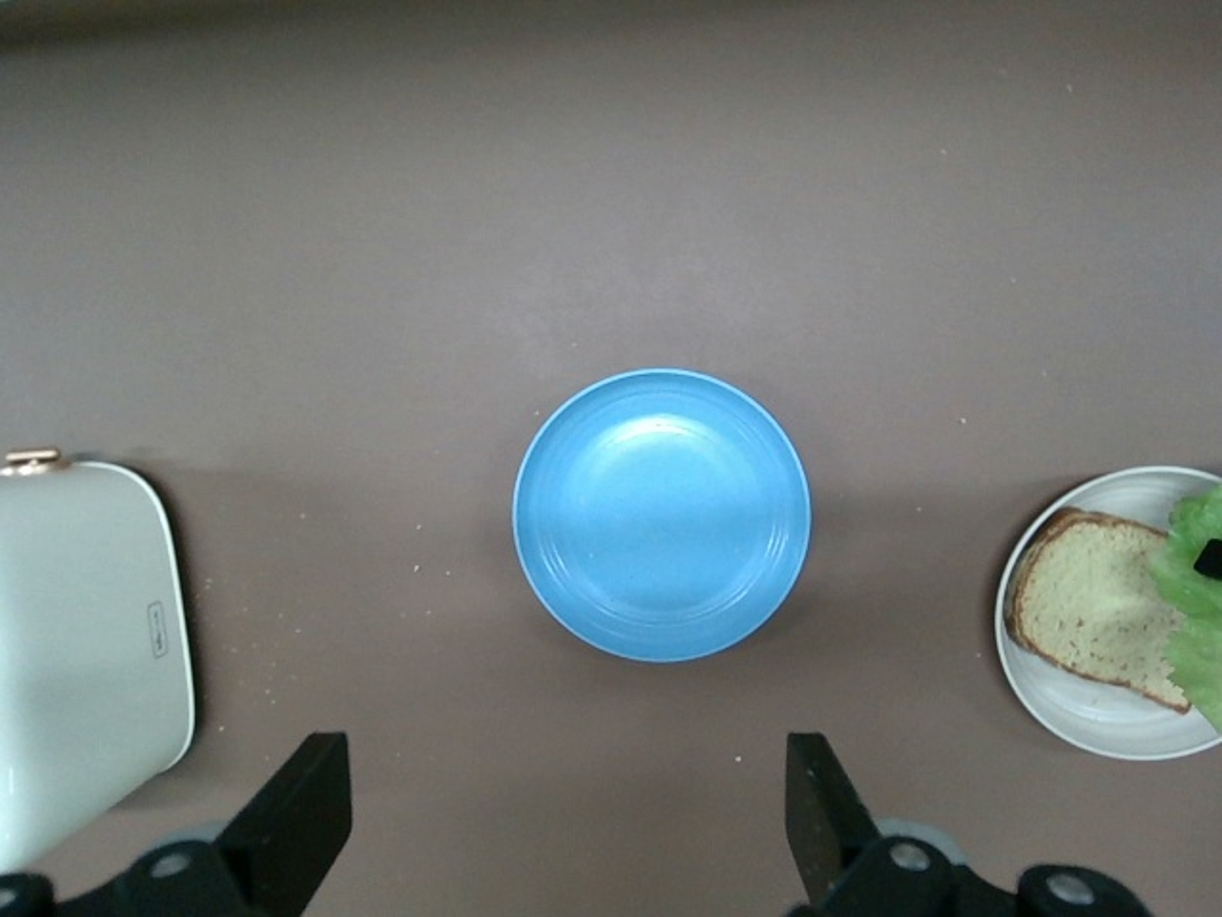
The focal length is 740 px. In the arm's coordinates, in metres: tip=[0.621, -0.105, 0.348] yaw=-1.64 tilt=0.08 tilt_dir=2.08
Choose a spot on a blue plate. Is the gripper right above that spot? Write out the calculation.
Blue plate: pixel (659, 497)
Going straight down, the gripper lands at: (635, 490)
Gap right in the image ≈ 0.016 m
Gap up in the image ≈ -0.005 m
Image right, in the arm's axes = (cos(yaw), sin(yaw)) = (cos(-1.64), sin(-1.64)) = (-0.069, -0.998)
Image up, in the arm's axes = (-sin(yaw), cos(yaw)) = (0.998, -0.069)
Move = gap right × image right + gap up × image up = 0.016 × (-0.069, -0.998) + (-0.005) × (0.998, -0.069) = (-0.006, -0.016) m
Target = tip + move = (0.621, -0.105) + (-0.006, -0.016) = (0.615, -0.121) m
Distance to move = √((-0.006)² + (-0.016)²) = 0.017 m
Lined up (within 0.02 m)? 0.017 < 0.02, so yes
